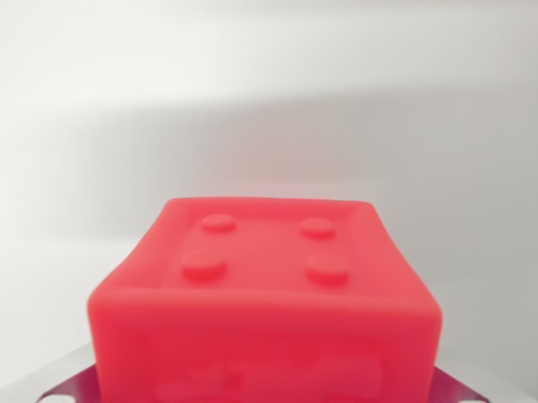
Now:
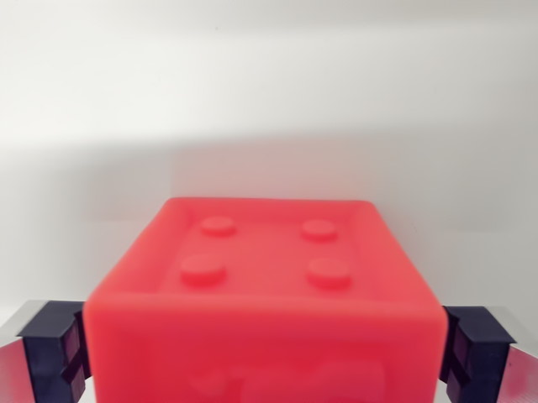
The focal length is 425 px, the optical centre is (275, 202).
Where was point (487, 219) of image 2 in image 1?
[437, 186]
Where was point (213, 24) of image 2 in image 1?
[229, 37]
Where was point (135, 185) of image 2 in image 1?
[168, 159]
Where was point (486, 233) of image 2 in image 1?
[436, 197]
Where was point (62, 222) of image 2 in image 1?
[111, 187]
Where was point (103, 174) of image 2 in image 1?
[144, 150]
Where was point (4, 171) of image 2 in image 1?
[68, 148]
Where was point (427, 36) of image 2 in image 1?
[388, 46]
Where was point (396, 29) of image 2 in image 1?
[365, 41]
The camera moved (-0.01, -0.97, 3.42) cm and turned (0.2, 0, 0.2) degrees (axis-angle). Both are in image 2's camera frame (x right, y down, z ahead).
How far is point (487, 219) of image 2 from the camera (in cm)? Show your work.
In image 1: (437, 186)
Lens distortion: small
Corrected for the turn = (437, 186) rotated by (-0.2, 0, -0.2) degrees = (437, 187)
Disparity in x = 437 − 487 = -50 px
Pixels from centre = 437 − 275 = 162 px
Depth = (focal length × move right − pixels from centre × move ahead) / disparity = (425 × (-0.01) − 162 × 3.42) / (-50) = (-4.25 − 554.04) / (-50) = -558.29 / (-50) = 11.2 cm
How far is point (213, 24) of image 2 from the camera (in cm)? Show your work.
In image 1: (229, 37)
Lens distortion: small
Corrected for the turn = (229, 37) rotated by (-0.2, 0, -0.2) degrees = (228, 39)
Disparity in x = 228 − 213 = 15 px
Pixels from centre = 228 − 275 = -47 px
Depth = (focal length × move right − pixels from centre × move ahead) / disparity = (425 × (-0.01) − (-47) × 3.42) / 15 = (-4.25 − (-160.74)) / 15 = 156.49 / 15 = 10.4 cm
